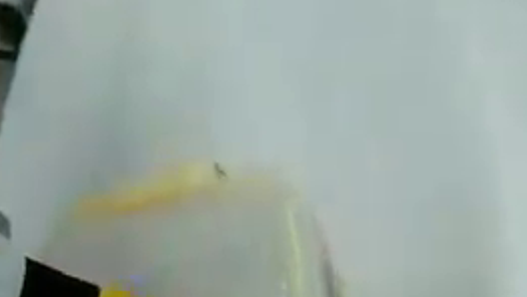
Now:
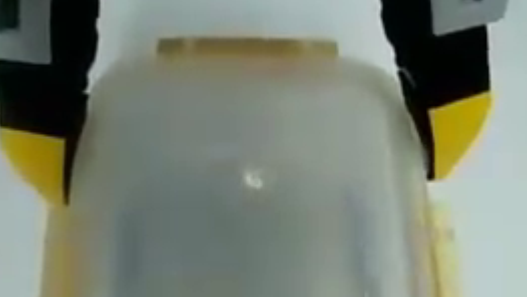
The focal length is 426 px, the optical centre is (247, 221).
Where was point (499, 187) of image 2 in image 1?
[437, 64]
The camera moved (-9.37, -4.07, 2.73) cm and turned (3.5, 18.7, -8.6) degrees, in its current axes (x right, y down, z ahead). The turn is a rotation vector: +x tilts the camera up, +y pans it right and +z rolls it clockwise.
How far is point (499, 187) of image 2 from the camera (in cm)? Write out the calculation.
Match in image 1: (437, 64)
Lens distortion: too large to triangulate
Depth by eye ≈ 19.8 cm
